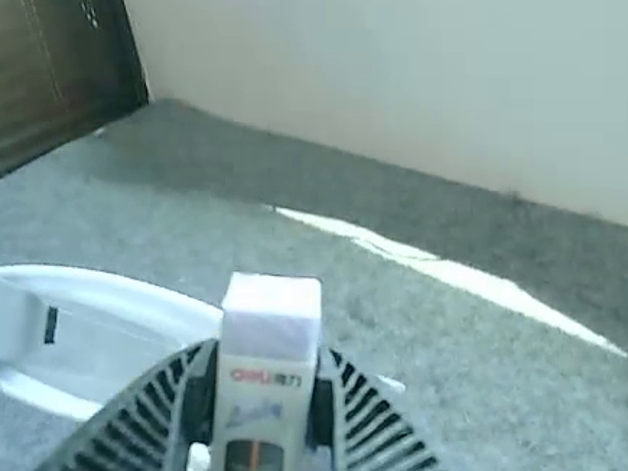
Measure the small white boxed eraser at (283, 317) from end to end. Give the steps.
Actual size ≈ 1.7 cm
Edges: (224, 313), (321, 321)
Size in the image = √((321 − 224)² + (321 − 313)²) = 97 px
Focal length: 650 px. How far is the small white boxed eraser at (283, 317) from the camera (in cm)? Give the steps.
Distance from the camera = focal length × actual size / size in the image = 650 × 1.7 / 97 = 11.4 cm
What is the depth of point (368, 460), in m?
0.095
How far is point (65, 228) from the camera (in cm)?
56.0
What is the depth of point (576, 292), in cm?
42.1
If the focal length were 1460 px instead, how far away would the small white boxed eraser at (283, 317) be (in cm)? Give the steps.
Distance from the camera = focal length × actual size / size in the image = 1460 × 1.7 / 97 = 25.6 cm
